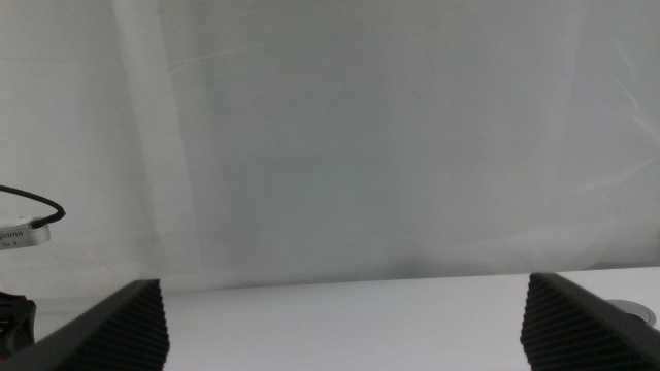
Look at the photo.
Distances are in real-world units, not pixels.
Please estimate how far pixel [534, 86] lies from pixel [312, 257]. 35.0 cm
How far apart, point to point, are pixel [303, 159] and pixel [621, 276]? 41.0 cm
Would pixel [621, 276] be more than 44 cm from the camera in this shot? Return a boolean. true
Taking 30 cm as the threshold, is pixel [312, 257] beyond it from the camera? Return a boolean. true
